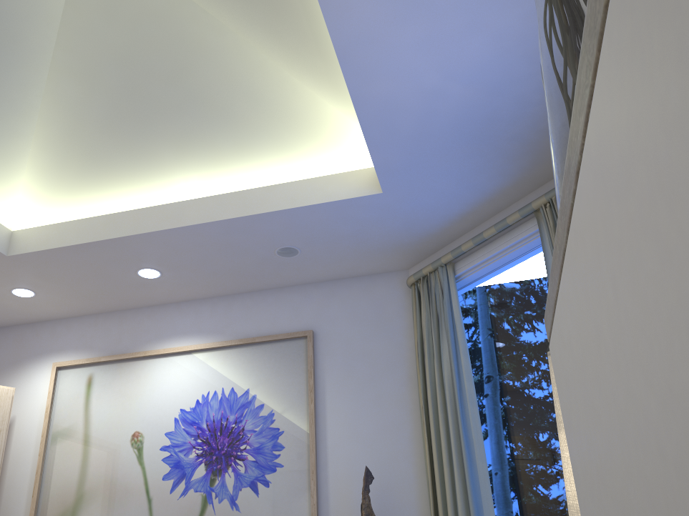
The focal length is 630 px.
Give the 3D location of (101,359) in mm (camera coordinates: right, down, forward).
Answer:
(-1484, 617, 3824)

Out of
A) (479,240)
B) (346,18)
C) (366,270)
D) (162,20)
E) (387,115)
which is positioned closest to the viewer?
(346,18)

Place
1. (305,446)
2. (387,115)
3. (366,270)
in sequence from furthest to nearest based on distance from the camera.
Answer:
(366,270) → (305,446) → (387,115)

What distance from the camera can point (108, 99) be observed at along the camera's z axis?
305cm

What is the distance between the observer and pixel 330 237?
3.27 meters

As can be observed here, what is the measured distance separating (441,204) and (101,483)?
242 cm

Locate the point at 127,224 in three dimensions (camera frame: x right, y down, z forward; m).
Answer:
(-1.09, -0.17, 3.19)

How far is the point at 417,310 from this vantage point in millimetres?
3374

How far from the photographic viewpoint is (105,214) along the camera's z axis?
3252 millimetres

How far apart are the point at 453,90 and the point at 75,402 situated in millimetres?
2873

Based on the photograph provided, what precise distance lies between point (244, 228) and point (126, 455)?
1.52 m

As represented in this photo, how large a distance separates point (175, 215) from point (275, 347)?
0.97m

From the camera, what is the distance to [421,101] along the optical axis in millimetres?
2383

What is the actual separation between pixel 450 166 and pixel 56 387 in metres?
2.74

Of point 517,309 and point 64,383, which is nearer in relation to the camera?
point 517,309

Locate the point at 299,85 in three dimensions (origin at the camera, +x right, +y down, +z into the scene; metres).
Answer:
(-0.21, -0.79, 2.94)

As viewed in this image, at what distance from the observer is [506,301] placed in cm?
305

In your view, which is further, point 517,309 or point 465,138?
point 517,309

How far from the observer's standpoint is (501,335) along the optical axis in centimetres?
303

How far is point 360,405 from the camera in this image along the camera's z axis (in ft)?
11.0

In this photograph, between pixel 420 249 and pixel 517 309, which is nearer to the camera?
pixel 517 309

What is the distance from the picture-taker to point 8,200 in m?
3.36

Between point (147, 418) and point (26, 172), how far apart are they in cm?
149
